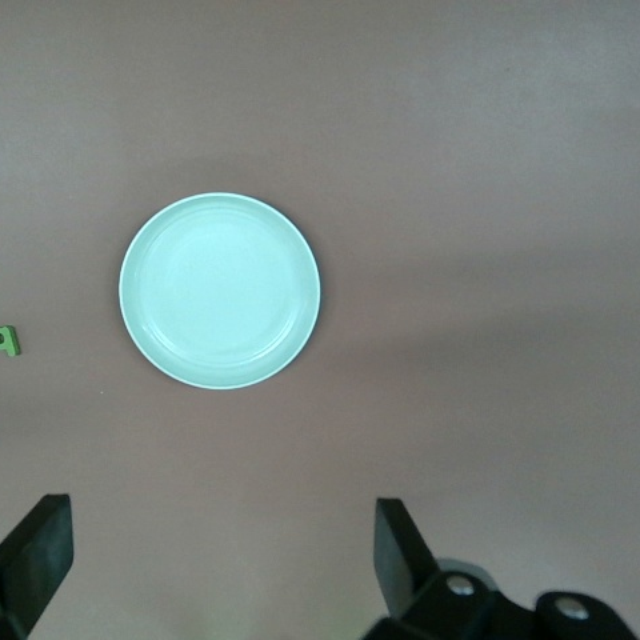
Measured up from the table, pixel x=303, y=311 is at 1.6 centimetres.
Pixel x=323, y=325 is 0.0 centimetres above the table.
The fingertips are 38.3 centimetres off the table.
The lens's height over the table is 52.7 centimetres.
